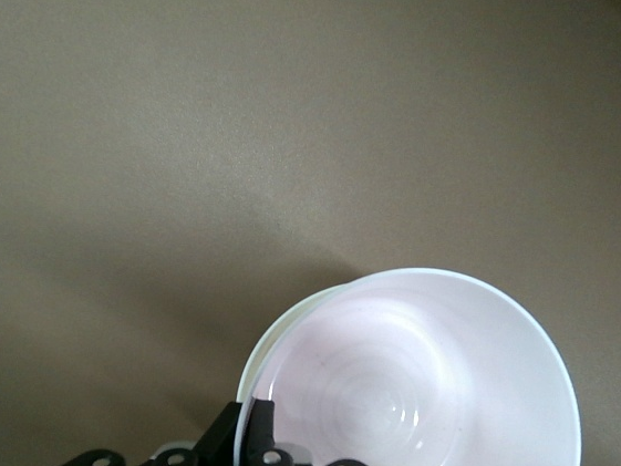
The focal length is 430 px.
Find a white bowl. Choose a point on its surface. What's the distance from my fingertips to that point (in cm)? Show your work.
Where the fingertips would meet: pixel (244, 425), depth: about 16.4 cm
White bowl: pixel (414, 372), depth: about 19.4 cm
Ahead = object depth - fingertip depth = 19.4 - 16.4 = 3.0 cm
Right of the fingertips: about 7.5 cm
Down from the fingertips: about -1.3 cm
Straight-line distance = sqrt(ahead^2 + right^2 + down^2) = sqrt(3.0^2 + 7.5^2 + (-1.3)^2) = 8.2 cm
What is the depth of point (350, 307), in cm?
19.2
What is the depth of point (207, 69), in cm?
21.0
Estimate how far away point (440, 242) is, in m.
0.23
